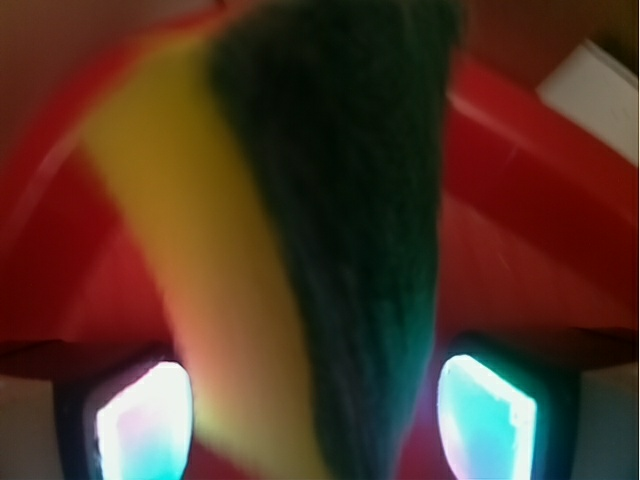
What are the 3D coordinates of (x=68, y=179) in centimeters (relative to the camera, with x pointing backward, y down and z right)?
(-7.0, -1.4, -5.2)

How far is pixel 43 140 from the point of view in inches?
2.65

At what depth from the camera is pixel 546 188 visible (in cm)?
6.3

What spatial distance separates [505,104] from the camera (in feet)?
0.203

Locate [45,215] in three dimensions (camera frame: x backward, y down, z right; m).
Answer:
(-0.068, -0.006, -0.056)

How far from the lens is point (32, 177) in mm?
66

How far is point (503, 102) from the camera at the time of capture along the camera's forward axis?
0.062 metres

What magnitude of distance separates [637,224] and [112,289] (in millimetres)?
112

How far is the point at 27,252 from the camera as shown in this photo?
0.067m

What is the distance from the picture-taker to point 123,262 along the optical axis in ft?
0.252

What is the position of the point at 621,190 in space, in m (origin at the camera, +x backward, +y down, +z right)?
(-0.058, -0.011, 0.061)

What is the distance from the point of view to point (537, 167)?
2.41 inches

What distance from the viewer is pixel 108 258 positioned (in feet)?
0.252
